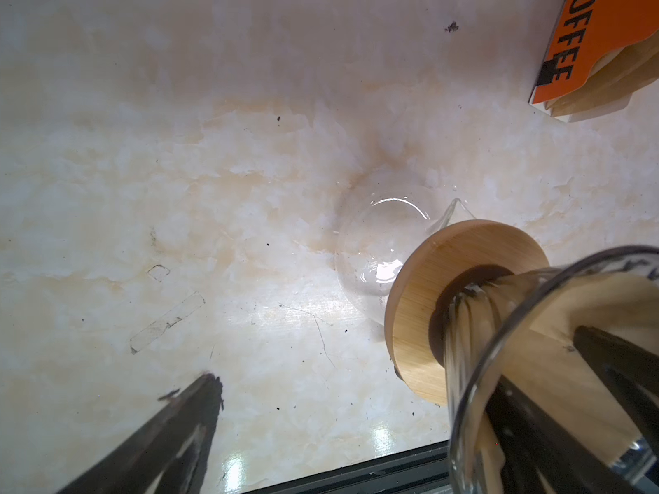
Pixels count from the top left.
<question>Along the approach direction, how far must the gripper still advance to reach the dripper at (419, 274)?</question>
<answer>50 millimeters</answer>
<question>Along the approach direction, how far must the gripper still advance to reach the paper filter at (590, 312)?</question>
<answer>30 millimeters</answer>
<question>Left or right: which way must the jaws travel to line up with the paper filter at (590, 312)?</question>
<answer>right</answer>
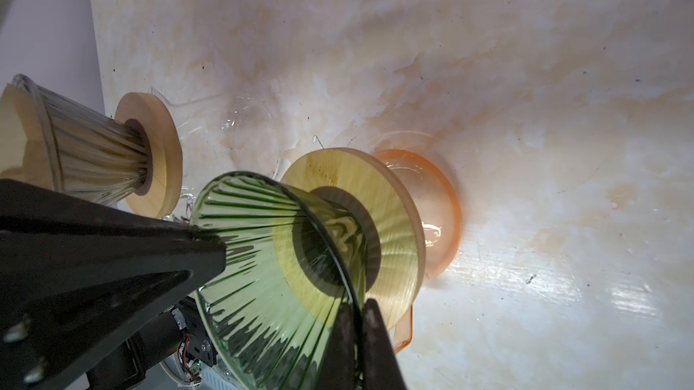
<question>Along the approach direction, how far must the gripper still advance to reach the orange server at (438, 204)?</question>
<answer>116 millimeters</answer>
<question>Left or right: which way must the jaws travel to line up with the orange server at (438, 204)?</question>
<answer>right</answer>
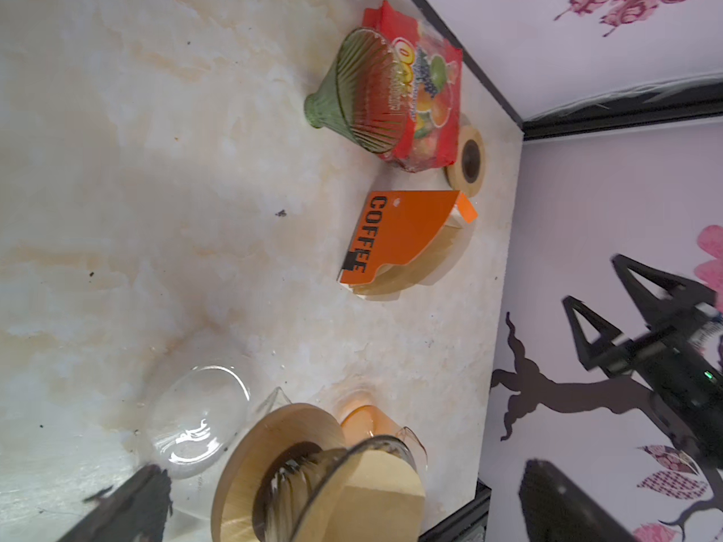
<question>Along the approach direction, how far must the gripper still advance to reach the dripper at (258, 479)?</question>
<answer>86 millimeters</answer>
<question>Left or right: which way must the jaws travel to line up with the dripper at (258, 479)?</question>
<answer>left</answer>
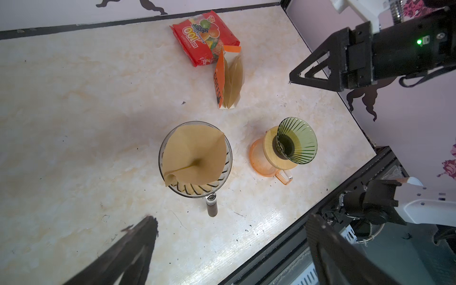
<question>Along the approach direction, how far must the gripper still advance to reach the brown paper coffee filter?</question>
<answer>186 millimeters</answer>
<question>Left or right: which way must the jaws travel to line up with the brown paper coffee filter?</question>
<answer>left</answer>
